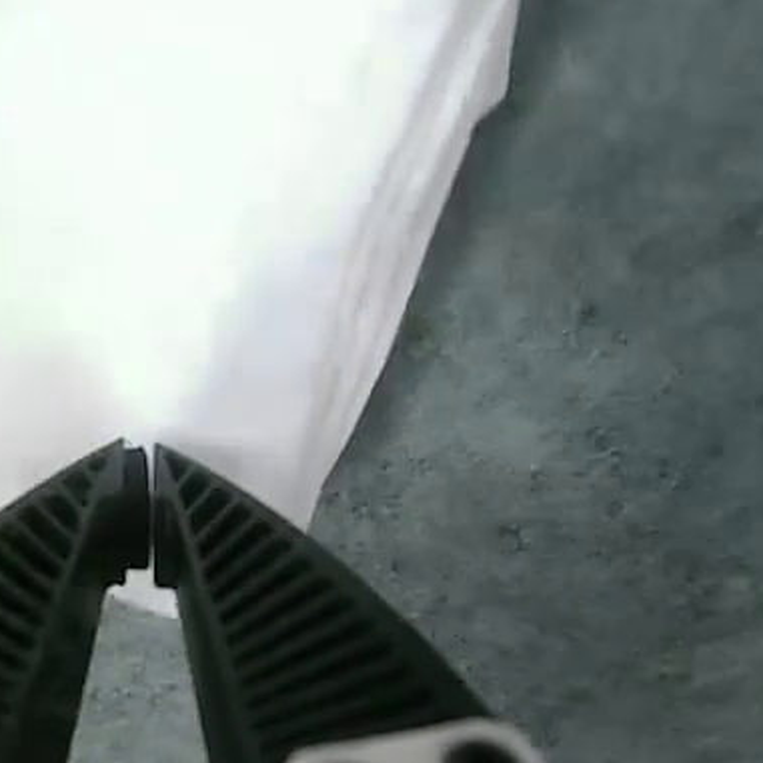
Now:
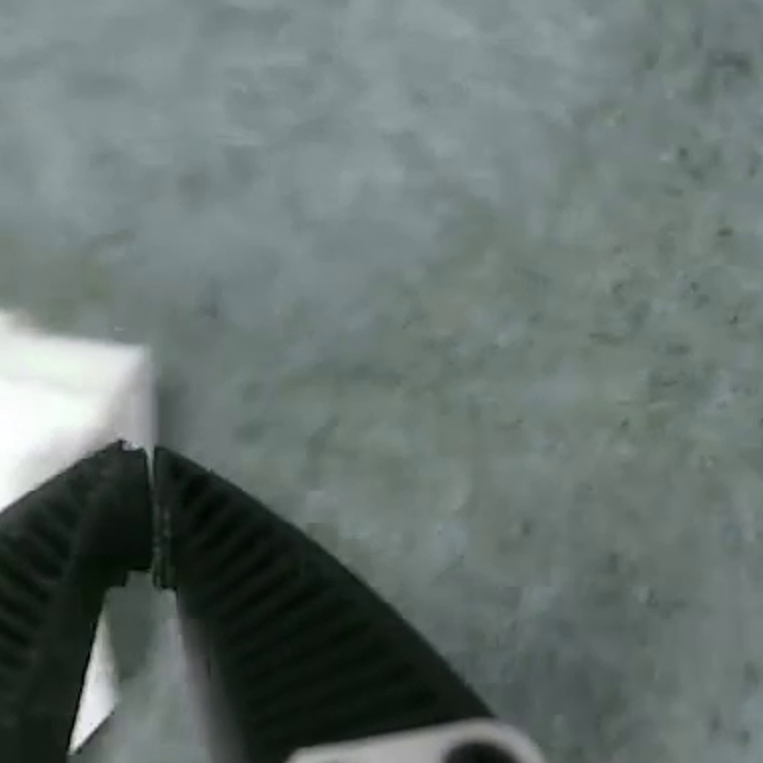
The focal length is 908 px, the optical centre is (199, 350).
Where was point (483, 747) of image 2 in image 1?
on the gripper
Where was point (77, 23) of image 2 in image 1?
out of view
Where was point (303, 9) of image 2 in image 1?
out of view
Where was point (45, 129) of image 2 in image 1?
out of view
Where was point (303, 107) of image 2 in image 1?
out of view
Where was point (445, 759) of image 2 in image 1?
on the gripper
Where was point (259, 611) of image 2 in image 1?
on the gripper
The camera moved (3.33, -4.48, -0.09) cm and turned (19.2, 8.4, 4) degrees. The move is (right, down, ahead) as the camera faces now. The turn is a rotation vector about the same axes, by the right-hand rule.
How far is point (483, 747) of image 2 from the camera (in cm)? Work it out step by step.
Same point in image 1: it moves with the camera, so can't triangulate
Estimated depth ≈ 7.9 cm
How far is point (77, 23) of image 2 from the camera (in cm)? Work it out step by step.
Same point in image 1: out of view, so can't triangulate
Estimated depth ≈ 13.7 cm
